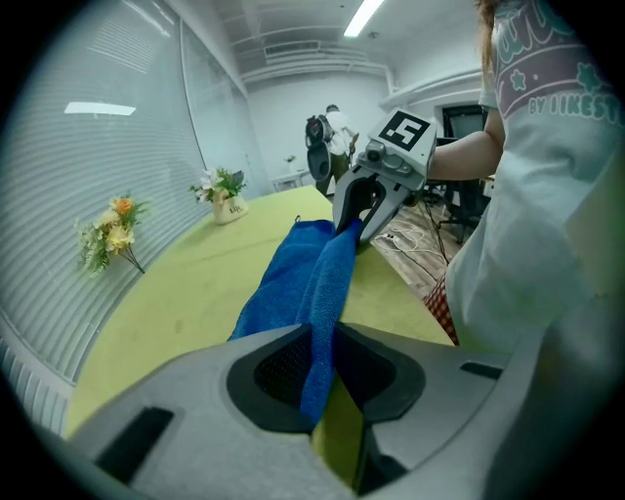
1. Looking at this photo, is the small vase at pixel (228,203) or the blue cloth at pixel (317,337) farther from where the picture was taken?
small vase
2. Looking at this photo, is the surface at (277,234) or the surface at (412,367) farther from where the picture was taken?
surface at (277,234)
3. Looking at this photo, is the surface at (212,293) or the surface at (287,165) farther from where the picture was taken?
surface at (287,165)
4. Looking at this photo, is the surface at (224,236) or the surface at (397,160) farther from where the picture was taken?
surface at (224,236)
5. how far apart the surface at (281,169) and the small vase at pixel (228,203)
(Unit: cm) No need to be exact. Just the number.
264
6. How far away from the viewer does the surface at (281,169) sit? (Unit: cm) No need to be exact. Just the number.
262
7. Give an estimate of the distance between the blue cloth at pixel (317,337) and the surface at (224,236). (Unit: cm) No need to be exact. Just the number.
37
